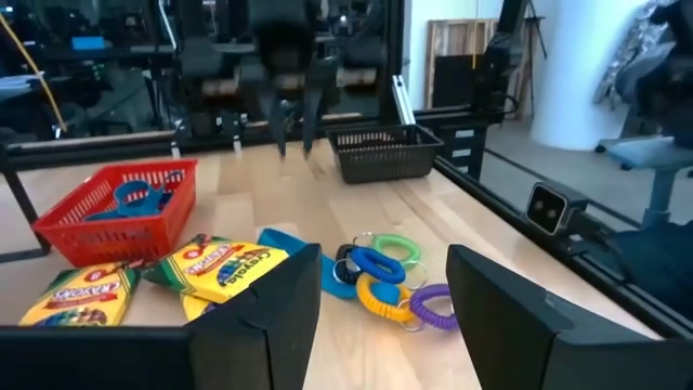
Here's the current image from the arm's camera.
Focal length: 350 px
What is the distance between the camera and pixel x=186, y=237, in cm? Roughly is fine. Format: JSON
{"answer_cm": 38}

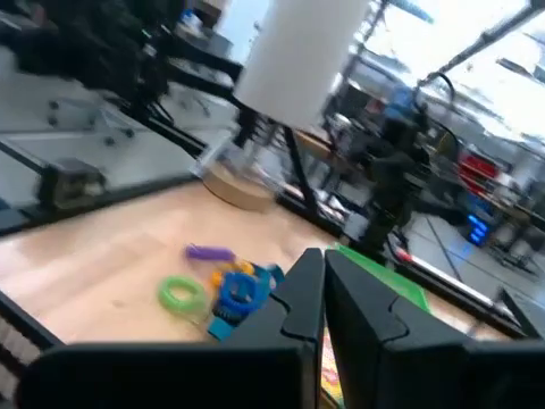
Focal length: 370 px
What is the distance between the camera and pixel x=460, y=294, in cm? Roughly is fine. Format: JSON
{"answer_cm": 76}

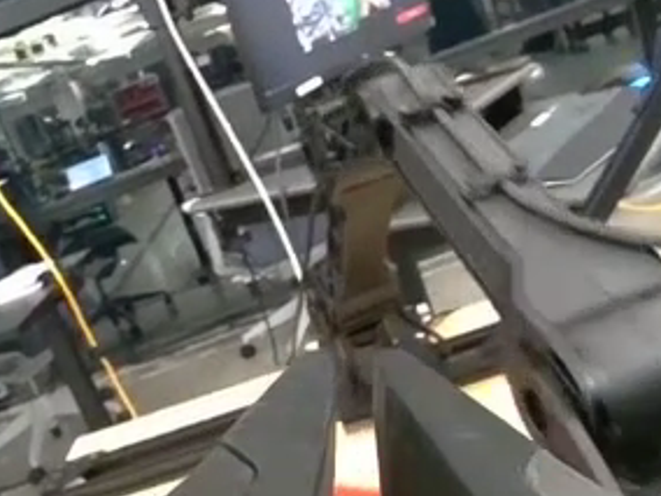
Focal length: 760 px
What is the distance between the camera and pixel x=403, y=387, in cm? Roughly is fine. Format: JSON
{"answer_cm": 9}

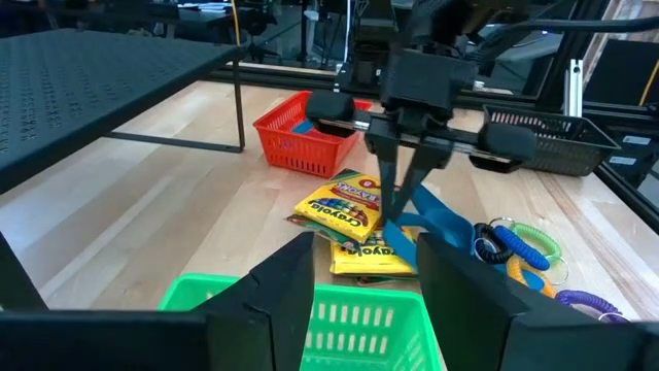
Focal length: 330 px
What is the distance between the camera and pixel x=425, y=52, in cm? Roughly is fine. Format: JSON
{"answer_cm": 25}

